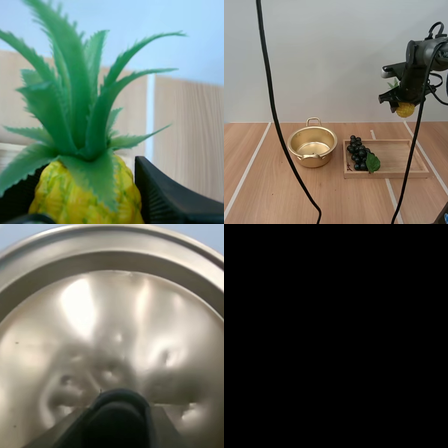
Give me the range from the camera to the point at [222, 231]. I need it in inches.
About 14.5 inches.

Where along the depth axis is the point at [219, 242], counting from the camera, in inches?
About 14.5 inches.

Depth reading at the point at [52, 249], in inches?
About 6.4 inches.

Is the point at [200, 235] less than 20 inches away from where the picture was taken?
Yes.

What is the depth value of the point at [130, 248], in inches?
About 6.4 inches.

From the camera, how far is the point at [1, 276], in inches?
About 6.4 inches.

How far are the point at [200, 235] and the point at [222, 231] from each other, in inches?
About 1.2 inches.

